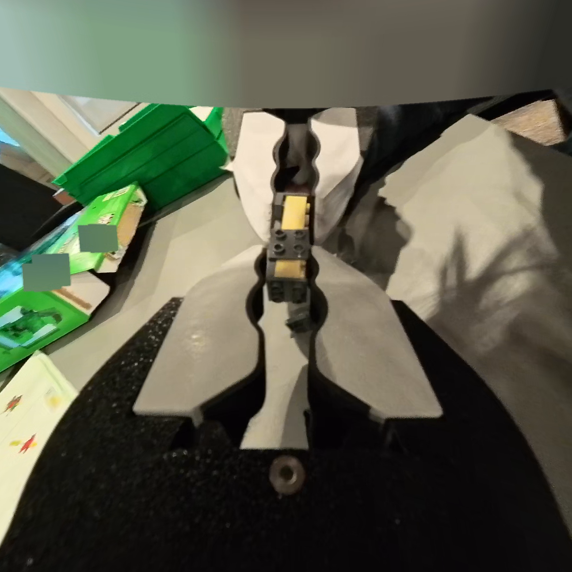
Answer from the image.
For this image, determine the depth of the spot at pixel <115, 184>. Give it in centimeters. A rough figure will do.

Estimated at 48 cm.

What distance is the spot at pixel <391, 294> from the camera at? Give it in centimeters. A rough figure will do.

It's roughly 18 cm from the lens.

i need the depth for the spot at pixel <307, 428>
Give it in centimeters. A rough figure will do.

Looks like 16 cm.

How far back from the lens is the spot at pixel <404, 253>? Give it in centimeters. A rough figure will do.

That's 19 cm.

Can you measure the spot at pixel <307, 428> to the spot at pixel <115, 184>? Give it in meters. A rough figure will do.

Around 0.51 m, point to point.

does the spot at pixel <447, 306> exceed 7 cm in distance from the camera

yes

